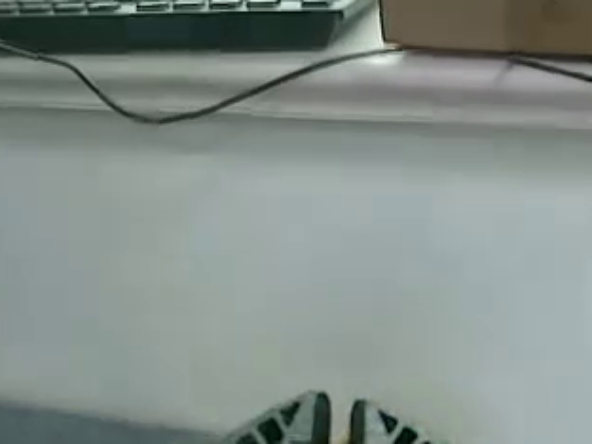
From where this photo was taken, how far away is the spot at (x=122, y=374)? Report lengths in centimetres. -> 61.4 centimetres
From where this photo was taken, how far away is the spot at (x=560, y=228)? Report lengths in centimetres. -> 43.0 centimetres
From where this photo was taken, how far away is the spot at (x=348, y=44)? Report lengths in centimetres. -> 42.2 centimetres
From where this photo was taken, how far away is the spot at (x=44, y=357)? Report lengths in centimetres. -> 63.6 centimetres
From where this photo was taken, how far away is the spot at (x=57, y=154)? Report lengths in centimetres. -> 54.6 centimetres
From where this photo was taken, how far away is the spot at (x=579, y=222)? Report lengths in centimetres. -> 42.4 centimetres
